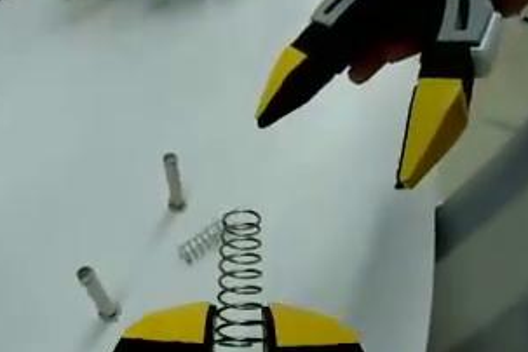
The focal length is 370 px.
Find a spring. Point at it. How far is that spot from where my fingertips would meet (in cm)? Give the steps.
Where the fingertips would meet: pixel (256, 309), depth: about 11.6 cm
Spring: pixel (206, 241), depth: about 28.8 cm
Ahead = object depth - fingertip depth = 28.8 - 11.6 = 17.2 cm
Right of the fingertips: about -3.5 cm
Down from the fingertips: about 2.5 cm
Distance = sqrt(ahead^2 + right^2 + down^2) = sqrt(17.2^2 + (-3.5)^2 + 2.5^2) = 17.7 cm
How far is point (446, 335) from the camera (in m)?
0.252
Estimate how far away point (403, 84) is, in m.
0.499
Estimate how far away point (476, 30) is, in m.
0.141
